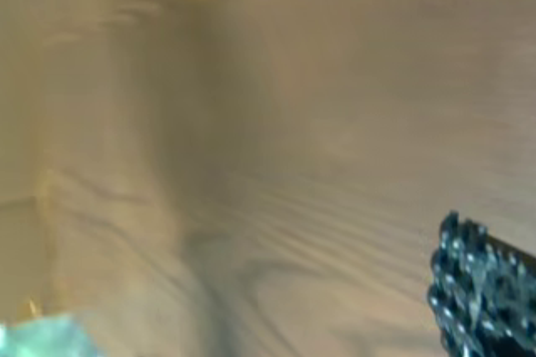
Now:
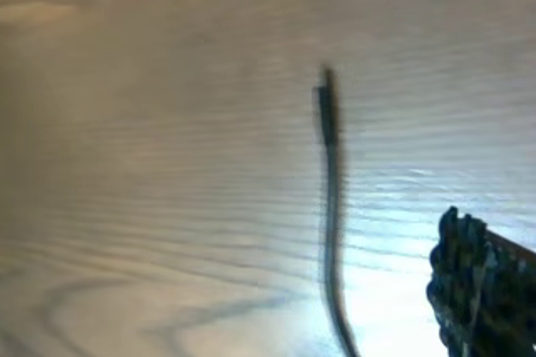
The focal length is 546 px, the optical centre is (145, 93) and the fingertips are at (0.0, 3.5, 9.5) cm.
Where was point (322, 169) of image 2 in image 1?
out of view
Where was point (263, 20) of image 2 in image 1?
out of view
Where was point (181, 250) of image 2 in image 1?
[381, 258]
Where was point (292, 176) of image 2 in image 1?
[535, 207]
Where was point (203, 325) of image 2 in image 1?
[402, 350]
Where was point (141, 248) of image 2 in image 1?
[339, 244]
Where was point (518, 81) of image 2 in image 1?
out of view
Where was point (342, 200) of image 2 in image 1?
out of view
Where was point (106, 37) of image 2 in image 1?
[319, 5]
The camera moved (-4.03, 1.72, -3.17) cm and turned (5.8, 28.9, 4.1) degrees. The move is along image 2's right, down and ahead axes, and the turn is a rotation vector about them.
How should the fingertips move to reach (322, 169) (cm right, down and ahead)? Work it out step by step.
Same point in image 1: out of view, so can't triangulate
Depth by eye ≈ 27.4 cm
Right of the camera = (x - centre x) · depth / focal length = (322 - 145) · 27.4 / 546 = 8.9 cm
Down from the camera = (y - centre y) · depth / focal length = (169 - 93) · 27.4 / 546 = 3.8 cm
From the fingertips = (right, down, depth) - fingertips = (8.9, 3.8, 27.4) - (0.0, 3.5, 9.5) = (8.9, 0.3, 17.9) cm
Between the fingers? no
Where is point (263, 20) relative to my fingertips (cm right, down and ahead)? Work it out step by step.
Same point in image 1: out of view, so can't triangulate
Depth by eye ≈ 28.3 cm
Right of the camera = (x - centre x) · depth / focal length = (263 - 145) · 28.3 / 546 = 6.1 cm
Down from the camera = (y - centre y) · depth / focal length = (20 - 93) · 28.3 / 546 = -3.8 cm
From the fingertips = (right, down, depth) - fingertips = (6.1, -3.8, 28.3) - (0.0, 3.5, 9.5) = (6.1, -7.3, 18.8) cm
Between the fingers? no
